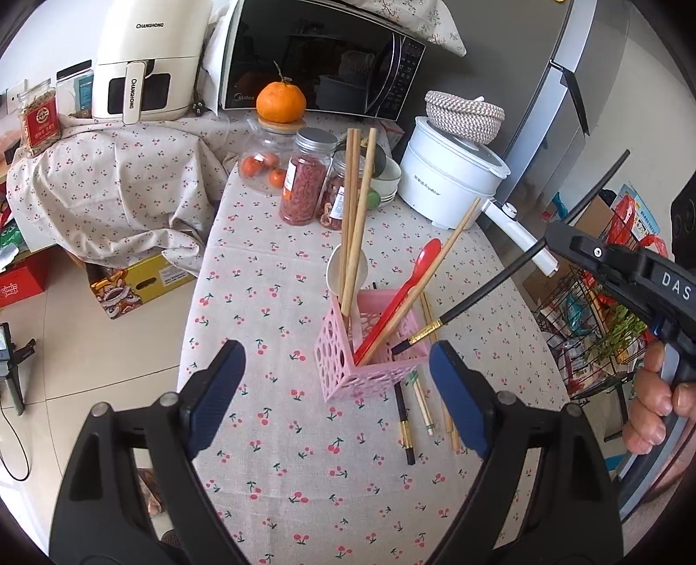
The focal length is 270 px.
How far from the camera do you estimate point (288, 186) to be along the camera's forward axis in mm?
372

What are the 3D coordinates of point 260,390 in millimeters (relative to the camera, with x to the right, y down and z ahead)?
(-76, 117, 242)

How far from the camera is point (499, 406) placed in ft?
0.219

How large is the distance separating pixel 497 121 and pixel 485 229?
13.23 inches

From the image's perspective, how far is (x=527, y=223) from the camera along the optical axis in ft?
3.326

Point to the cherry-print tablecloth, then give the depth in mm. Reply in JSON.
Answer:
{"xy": [278, 434], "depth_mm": 216}

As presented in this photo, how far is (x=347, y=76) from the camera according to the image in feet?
1.516

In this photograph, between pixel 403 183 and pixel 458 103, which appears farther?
pixel 403 183

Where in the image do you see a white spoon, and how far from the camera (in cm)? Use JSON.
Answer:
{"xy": [337, 270], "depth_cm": 20.3}

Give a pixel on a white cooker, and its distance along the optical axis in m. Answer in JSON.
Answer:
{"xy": [448, 173], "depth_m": 0.445}

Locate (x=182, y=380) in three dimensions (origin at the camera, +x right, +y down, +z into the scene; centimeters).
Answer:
(-16.1, 11.1, 22.9)

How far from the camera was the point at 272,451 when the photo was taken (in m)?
0.204

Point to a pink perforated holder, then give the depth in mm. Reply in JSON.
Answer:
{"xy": [370, 352], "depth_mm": 232}

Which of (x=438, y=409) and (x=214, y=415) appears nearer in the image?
(x=214, y=415)

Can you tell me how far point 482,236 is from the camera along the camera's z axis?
0.580 m

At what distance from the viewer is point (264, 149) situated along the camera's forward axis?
1.318 ft

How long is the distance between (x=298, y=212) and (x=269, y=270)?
0.108 metres

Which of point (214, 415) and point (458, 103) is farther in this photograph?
point (458, 103)

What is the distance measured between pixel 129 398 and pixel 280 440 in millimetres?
467

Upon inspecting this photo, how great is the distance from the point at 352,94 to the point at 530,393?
68.1 centimetres

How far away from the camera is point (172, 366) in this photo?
1.639 ft

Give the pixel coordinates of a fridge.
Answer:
(565,108)

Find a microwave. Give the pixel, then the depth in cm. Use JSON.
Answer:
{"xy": [322, 65], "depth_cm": 41.7}
